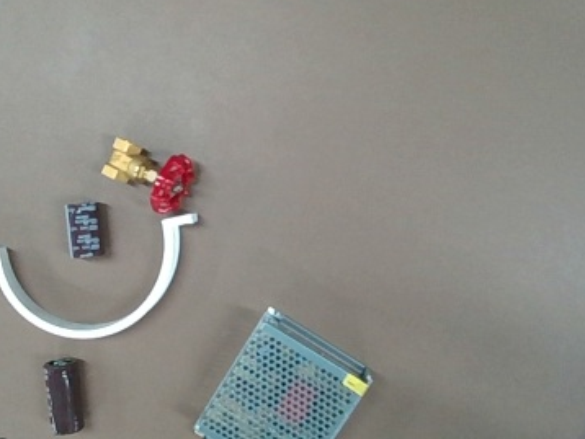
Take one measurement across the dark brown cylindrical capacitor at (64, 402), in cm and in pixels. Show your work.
Physical span ≈ 6.5 cm
Opposite edges: (63, 358), (65, 433)
Span in pixels = √((65 − 63)² + (433 − 358)²) = 75 px
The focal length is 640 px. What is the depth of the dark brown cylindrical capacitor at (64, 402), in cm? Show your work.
Depth = focal length × physical span / span in pixels = 640 × 6.5 / 75 = 55.5 cm
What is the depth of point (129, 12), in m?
0.54
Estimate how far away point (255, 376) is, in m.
0.52
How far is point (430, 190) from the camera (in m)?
0.53
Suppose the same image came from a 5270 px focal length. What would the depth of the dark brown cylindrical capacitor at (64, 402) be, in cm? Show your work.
Depth = focal length × physical span / span in pixels = 5270 × 6.5 / 75 = 456.7 cm
